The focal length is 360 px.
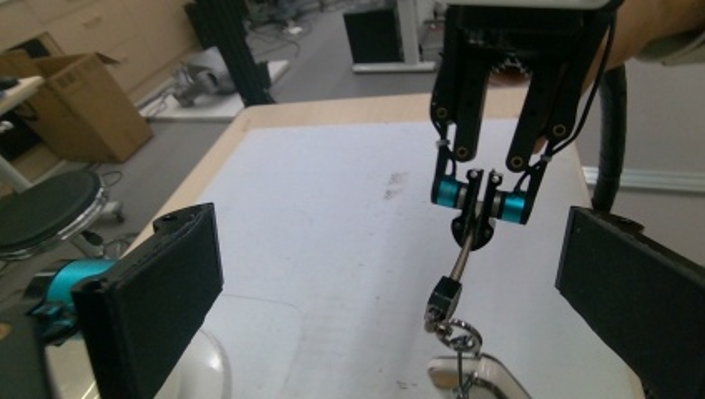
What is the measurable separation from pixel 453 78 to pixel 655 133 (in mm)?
1510

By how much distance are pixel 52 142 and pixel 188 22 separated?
1576 millimetres

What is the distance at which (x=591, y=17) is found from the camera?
0.14m

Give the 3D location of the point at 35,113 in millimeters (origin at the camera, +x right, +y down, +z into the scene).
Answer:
(-1785, -483, 2015)

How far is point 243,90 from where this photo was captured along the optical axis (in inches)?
58.50

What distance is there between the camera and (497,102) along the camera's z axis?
1.797ft

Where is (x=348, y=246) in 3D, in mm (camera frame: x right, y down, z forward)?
(-5, 53, 408)

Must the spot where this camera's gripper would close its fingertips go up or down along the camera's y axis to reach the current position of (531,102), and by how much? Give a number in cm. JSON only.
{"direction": "up", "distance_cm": 5.1}

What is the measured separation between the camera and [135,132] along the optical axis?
2217 mm

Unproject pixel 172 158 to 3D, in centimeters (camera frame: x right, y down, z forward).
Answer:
(-103.3, -23.4, 205.5)

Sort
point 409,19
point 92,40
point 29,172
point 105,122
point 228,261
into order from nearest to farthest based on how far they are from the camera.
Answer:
point 228,261 < point 409,19 < point 105,122 < point 29,172 < point 92,40

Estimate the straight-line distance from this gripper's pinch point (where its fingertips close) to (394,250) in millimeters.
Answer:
284

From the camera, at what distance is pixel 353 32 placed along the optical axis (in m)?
2.10

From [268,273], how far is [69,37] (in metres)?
2.80

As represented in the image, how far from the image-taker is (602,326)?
0.262ft

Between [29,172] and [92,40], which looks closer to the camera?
[29,172]

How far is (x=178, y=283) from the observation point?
71mm

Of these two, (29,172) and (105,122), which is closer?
(105,122)

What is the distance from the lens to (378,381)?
0.30 metres

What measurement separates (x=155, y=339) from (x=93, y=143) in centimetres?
253.0

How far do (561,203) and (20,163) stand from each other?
2.85 meters

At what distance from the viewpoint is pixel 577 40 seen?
146mm

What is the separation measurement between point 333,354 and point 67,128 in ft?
7.95

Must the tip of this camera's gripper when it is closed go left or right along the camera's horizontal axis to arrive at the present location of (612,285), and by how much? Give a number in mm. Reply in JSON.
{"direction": "right", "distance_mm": 46}

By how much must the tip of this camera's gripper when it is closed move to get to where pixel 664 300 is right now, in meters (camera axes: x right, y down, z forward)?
(0.046, 0.011, -0.049)

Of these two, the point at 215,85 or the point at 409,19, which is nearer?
the point at 409,19

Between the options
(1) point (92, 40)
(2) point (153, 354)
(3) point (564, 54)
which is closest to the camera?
(2) point (153, 354)
